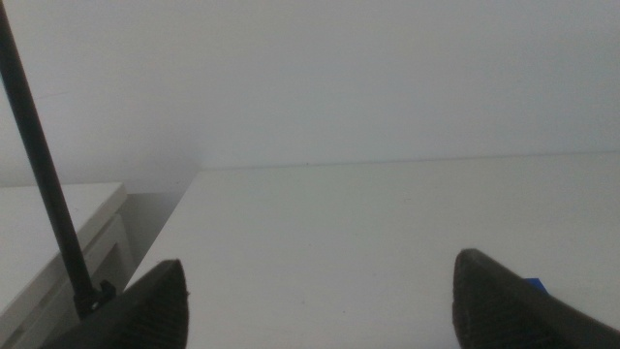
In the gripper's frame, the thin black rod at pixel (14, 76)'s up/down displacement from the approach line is 9 mm up.
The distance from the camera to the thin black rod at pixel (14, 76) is 382 mm.
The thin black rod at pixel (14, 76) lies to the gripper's left.
